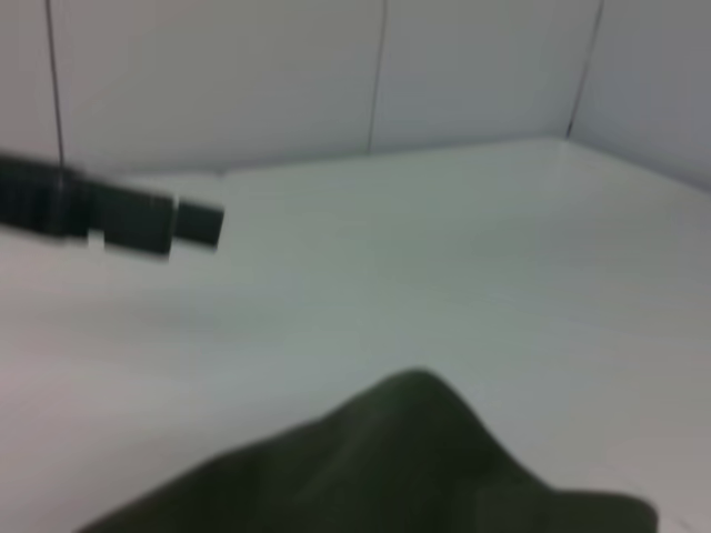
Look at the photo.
How far away does point <90, 107> sit from the point where this was shot? Use a full sentence.
Point <90, 107> is at a depth of 71.1cm.
Compute the depth of point <280, 272> in camera coordinates. Use a full sentence.
Seen from the camera, point <280, 272> lies at a depth of 58.9cm.
Depth reading at point <682, 442>? Use a full sentence.
The distance between the lens and point <682, 442> is 42.2cm.
Is it the case that point <627, 429> lies farther from the camera than point <402, 168>?
no
From the camera, how far is point <82, 43>? Use a full sentence.
The distance from the camera to point <82, 43> is 67.8cm.
